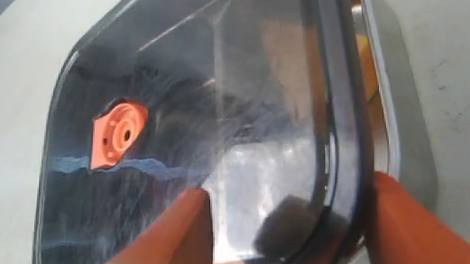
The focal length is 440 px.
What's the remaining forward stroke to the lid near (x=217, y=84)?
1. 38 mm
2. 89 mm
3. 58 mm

3

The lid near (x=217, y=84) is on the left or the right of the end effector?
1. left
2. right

1

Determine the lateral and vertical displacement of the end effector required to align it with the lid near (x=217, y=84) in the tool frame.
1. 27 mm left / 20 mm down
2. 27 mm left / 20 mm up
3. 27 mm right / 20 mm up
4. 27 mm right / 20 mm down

2

